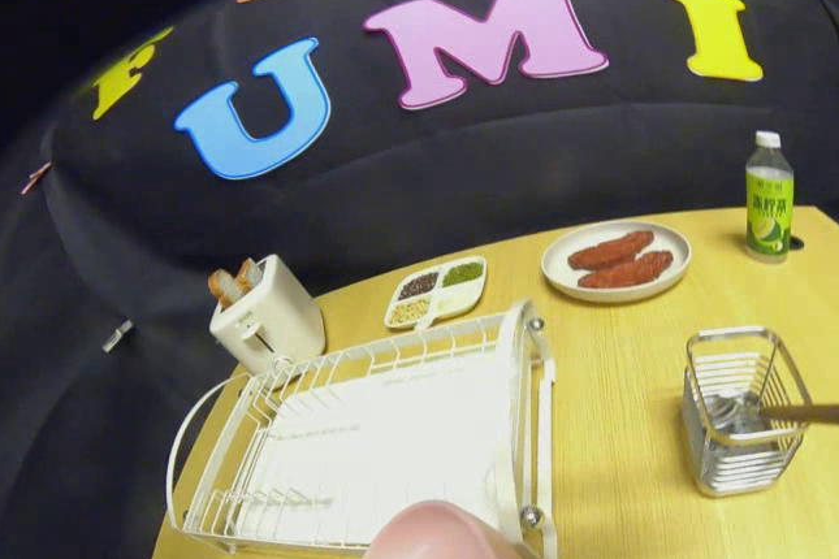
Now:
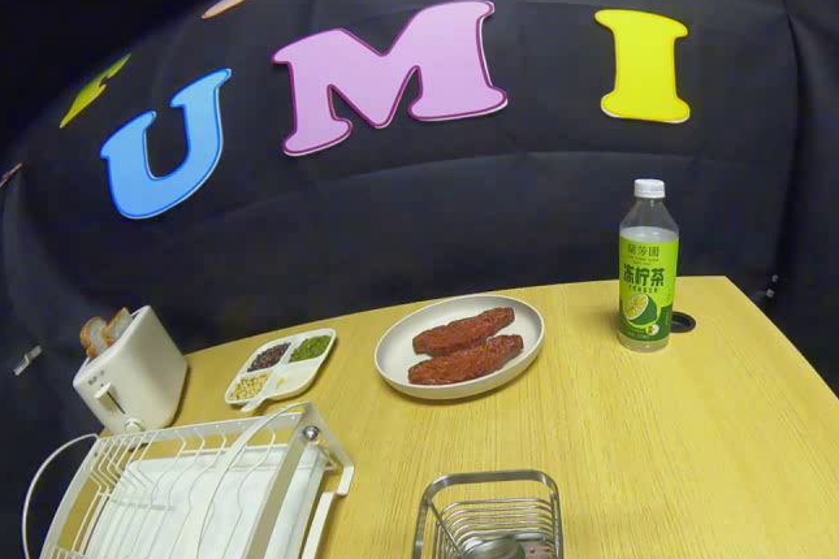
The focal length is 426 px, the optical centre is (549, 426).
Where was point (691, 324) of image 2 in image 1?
[800, 243]
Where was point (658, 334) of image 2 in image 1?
[781, 250]
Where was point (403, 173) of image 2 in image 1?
[519, 122]
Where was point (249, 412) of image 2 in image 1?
[425, 330]
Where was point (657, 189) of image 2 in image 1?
[774, 140]
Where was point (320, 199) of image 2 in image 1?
[443, 146]
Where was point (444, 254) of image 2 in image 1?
[567, 190]
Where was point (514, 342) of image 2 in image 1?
[666, 256]
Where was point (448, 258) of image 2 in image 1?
[571, 193]
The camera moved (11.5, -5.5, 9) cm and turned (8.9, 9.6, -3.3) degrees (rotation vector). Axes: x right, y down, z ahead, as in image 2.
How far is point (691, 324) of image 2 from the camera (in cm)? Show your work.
Match in image 1: (800, 243)
Lens distortion: too large to triangulate
Estimated depth ~ 49.0 cm
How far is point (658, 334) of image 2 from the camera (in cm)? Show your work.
Match in image 1: (781, 250)
Lens distortion: too large to triangulate
Estimated depth ~ 44.0 cm
